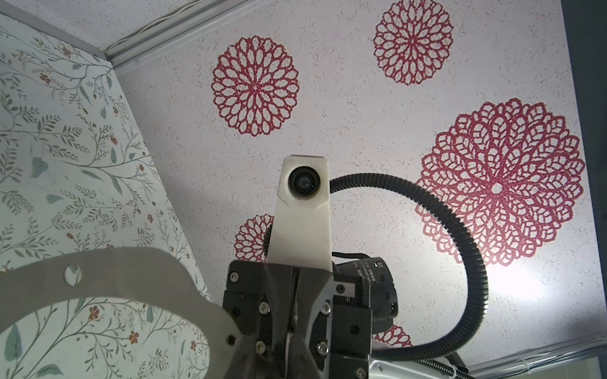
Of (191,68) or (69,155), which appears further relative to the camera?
(191,68)

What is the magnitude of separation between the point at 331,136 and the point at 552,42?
0.501 meters

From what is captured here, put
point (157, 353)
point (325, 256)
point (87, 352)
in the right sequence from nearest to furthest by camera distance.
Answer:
point (325, 256)
point (87, 352)
point (157, 353)

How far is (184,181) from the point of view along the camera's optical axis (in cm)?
64.4

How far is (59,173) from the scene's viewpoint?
31.6 cm

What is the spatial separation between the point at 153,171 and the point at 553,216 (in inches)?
37.97

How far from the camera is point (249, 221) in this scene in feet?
2.209

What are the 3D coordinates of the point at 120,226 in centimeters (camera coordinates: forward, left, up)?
(39.7, 30.2, -5.7)

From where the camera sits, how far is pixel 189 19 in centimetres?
56.8

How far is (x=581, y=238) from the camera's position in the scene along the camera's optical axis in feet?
2.414

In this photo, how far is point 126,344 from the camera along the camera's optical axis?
12.95 inches

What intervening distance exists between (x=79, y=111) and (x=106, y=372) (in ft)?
1.211

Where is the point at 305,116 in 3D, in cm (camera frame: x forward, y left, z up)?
(64.4, 0.1, 16.5)

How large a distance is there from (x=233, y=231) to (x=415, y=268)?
0.489 m

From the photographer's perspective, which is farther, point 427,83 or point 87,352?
point 427,83

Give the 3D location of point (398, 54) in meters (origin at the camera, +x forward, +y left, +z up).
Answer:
(0.637, -0.210, 0.286)

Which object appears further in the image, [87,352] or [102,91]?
[102,91]

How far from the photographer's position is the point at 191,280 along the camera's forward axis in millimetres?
109

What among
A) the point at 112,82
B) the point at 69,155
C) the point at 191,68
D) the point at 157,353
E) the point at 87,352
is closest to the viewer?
the point at 87,352

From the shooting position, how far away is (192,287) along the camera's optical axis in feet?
0.354

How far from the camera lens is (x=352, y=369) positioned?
16.6 centimetres

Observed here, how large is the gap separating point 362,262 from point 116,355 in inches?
13.17

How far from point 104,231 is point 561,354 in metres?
1.110
